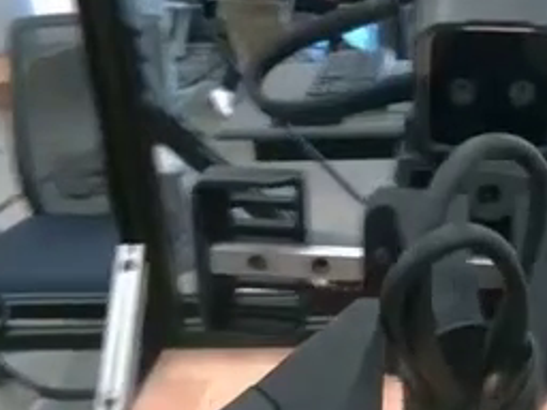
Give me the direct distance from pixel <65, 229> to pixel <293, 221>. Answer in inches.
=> 77.0
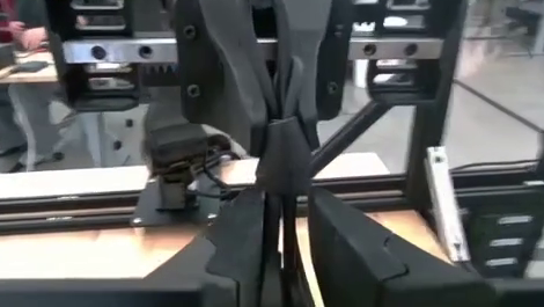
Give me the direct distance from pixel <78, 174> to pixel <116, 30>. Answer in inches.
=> 23.6
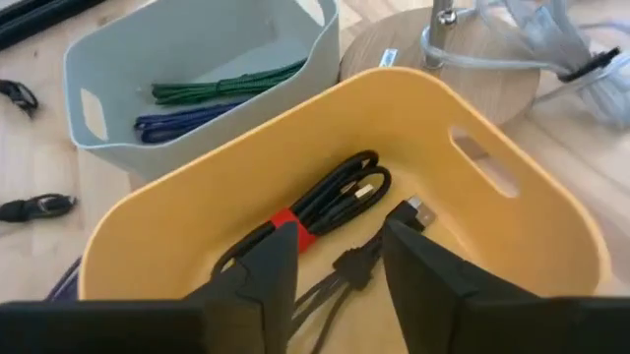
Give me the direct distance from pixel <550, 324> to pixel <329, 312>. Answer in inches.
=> 6.4
